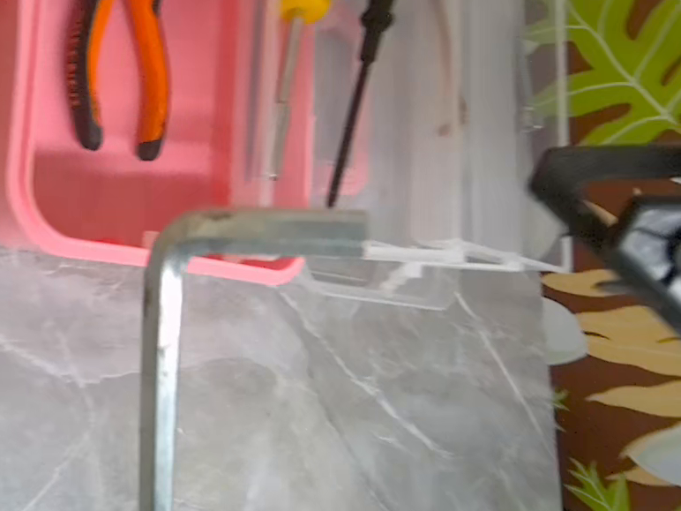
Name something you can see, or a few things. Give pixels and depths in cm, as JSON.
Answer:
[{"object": "L-shaped metal hex key", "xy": [162, 371], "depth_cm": 7.4}]

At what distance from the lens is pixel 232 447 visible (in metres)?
0.35

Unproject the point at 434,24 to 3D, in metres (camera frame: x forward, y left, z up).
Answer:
(0.327, -0.042, 0.108)

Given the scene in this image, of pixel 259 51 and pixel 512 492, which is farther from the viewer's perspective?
pixel 512 492

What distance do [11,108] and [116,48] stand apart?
0.12 meters

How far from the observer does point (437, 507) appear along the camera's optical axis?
20.60 inches

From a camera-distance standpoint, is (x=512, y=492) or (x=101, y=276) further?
(x=512, y=492)

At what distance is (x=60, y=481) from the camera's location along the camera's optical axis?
26.1 centimetres

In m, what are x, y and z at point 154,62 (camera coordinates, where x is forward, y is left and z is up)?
(0.299, 0.096, 0.095)

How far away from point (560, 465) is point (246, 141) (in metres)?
0.62

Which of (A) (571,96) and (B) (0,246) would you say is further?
(A) (571,96)

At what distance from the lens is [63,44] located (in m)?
0.27

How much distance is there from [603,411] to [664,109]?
28.4 cm

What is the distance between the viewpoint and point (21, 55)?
0.614ft

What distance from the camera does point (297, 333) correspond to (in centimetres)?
40.2

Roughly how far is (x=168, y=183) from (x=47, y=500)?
16.6cm

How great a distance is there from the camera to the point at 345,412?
43.7 cm

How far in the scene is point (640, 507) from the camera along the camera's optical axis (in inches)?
28.22
